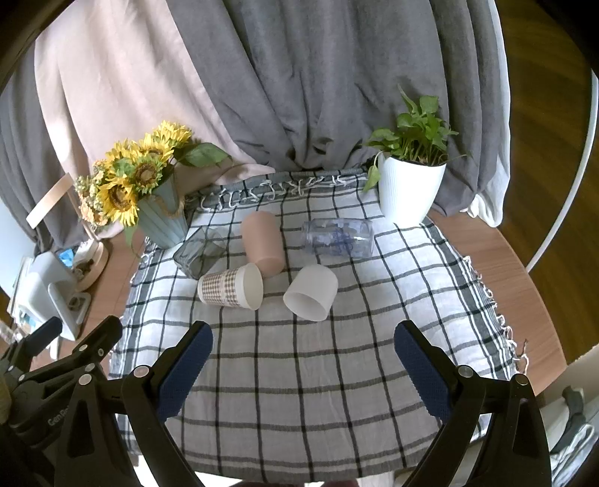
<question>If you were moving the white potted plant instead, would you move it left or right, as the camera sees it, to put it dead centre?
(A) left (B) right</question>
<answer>(A) left</answer>
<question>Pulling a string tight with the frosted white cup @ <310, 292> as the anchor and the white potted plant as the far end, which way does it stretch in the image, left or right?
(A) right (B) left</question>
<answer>(A) right</answer>
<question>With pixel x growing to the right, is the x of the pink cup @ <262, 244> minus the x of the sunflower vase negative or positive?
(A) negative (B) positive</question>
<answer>(B) positive</answer>
